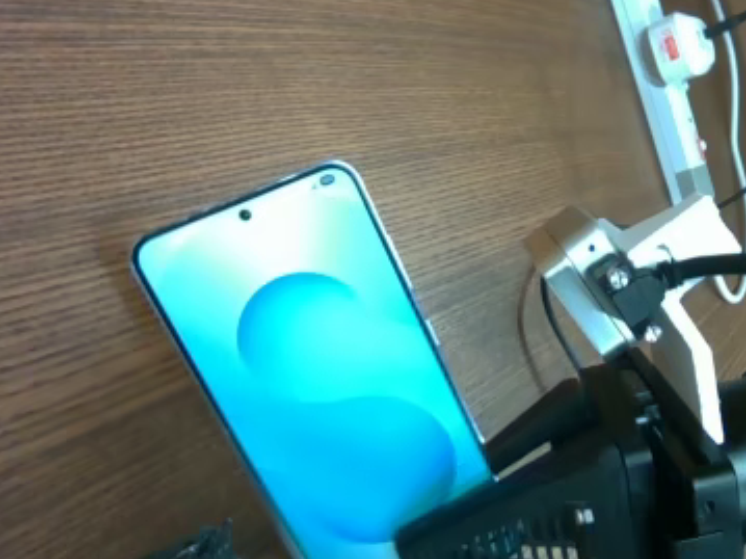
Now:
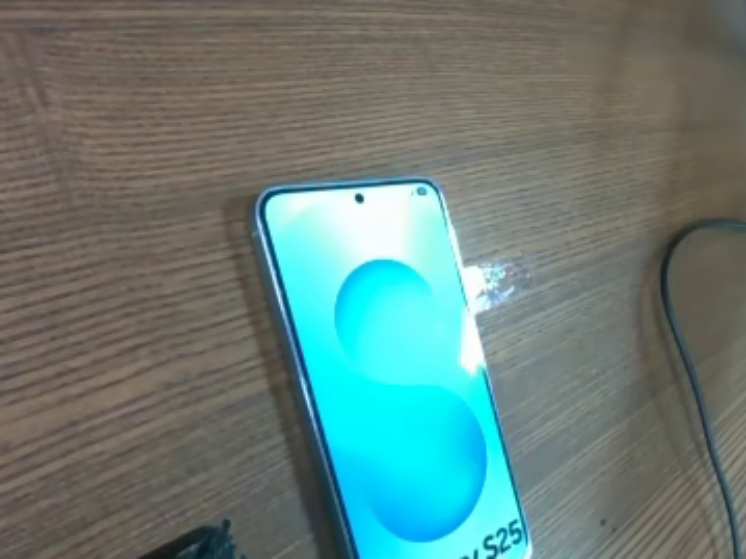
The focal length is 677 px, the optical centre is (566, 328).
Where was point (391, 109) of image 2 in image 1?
[232, 126]
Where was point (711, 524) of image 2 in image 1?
hidden
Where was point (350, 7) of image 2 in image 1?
[179, 20]
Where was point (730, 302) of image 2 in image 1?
hidden
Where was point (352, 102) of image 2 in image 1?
[186, 120]
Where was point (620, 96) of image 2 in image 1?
[484, 107]
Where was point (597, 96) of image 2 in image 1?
[460, 108]
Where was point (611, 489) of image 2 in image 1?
hidden
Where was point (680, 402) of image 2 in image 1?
hidden
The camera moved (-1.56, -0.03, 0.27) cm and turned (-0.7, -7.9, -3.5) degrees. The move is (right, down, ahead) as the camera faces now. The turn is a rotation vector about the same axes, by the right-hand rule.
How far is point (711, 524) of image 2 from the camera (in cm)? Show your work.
Same point in image 1: hidden, so can't triangulate
Depth by eye ≈ 37.2 cm
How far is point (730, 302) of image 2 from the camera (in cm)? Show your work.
Same point in image 1: hidden, so can't triangulate
Depth by eye ≈ 42.3 cm
